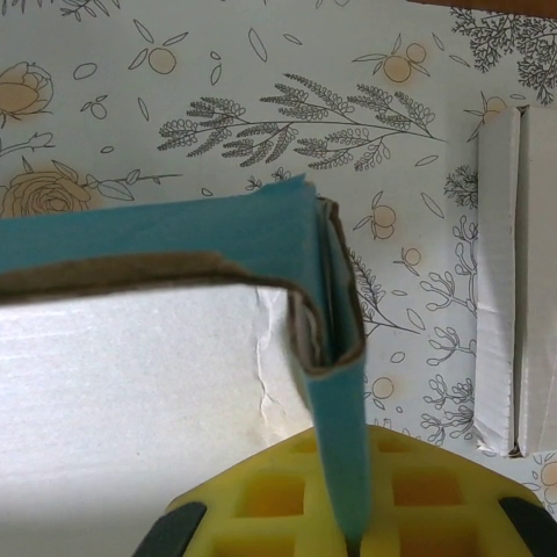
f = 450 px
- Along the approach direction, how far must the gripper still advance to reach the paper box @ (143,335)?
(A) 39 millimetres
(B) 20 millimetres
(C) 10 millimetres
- (A) 39 millimetres
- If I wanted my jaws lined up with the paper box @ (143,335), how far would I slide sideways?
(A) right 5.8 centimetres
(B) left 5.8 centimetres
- (B) left 5.8 centimetres
